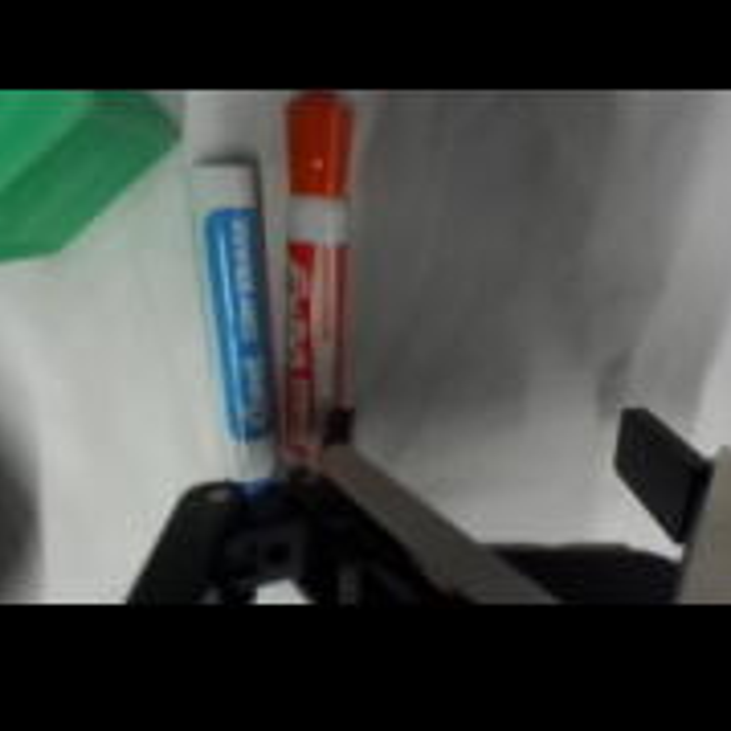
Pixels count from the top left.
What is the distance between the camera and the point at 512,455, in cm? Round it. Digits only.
17
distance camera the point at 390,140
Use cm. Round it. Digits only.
14
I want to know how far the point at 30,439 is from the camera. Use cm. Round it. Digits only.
16
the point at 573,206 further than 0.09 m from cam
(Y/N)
Y
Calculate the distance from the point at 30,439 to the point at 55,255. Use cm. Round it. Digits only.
6
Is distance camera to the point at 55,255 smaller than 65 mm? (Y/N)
N
